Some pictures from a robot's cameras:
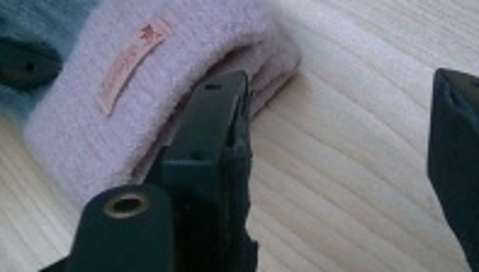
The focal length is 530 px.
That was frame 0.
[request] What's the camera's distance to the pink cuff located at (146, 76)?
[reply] 152 millimetres
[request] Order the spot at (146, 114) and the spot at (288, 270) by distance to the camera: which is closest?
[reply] The spot at (146, 114)
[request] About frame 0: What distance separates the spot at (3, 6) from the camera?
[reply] 204 millimetres
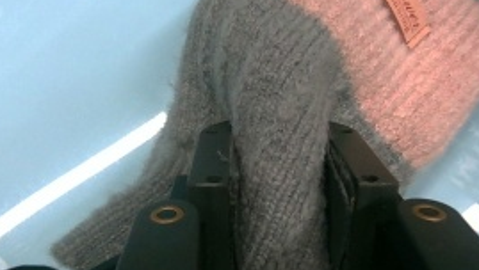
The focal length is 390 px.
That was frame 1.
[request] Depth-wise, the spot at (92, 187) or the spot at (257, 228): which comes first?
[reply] The spot at (257, 228)
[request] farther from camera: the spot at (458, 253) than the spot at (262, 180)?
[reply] No
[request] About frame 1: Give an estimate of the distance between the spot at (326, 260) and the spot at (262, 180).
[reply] 23 millimetres
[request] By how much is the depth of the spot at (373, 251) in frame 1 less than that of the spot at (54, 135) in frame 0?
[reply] 90 millimetres
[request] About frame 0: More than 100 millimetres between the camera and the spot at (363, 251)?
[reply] Yes
